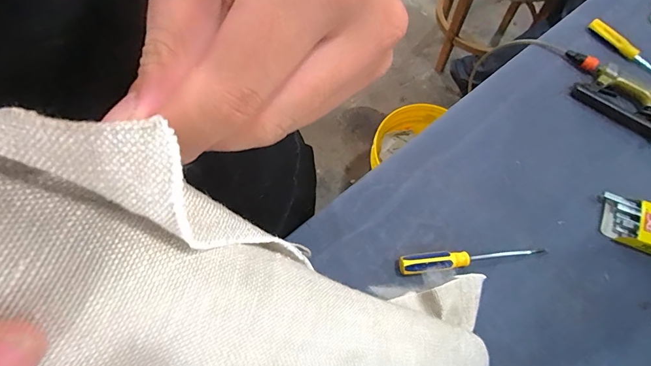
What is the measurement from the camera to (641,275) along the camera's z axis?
589 millimetres

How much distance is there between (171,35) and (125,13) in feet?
0.316

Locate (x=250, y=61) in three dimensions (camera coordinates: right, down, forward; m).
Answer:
(-0.020, -0.033, 0.103)

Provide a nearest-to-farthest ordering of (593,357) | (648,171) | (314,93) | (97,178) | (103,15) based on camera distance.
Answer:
(97,178)
(314,93)
(103,15)
(593,357)
(648,171)

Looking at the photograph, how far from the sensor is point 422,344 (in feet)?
0.674

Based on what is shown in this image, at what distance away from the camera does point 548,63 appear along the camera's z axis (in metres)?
0.757

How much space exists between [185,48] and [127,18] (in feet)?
0.328

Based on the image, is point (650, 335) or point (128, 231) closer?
point (128, 231)

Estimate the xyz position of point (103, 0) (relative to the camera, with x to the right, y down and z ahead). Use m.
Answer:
(-0.105, -0.088, 0.186)

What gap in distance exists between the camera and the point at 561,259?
610 mm

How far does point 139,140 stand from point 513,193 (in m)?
0.688

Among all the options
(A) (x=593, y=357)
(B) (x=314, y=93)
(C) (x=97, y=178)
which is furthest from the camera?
(A) (x=593, y=357)

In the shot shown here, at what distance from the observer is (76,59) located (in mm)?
188

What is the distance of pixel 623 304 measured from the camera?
22.87 inches

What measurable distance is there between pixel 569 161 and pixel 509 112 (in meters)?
0.144

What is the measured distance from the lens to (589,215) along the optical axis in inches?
25.12

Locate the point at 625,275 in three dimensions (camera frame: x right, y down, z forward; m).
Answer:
(0.486, 0.149, 0.591)

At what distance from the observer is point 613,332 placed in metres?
0.570

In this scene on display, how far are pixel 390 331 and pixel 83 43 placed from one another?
0.203 metres

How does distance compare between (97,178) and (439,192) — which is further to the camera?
(439,192)

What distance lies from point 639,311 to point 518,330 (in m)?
0.199

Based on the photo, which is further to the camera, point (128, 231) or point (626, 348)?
point (626, 348)

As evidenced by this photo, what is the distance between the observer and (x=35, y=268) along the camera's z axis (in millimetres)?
96
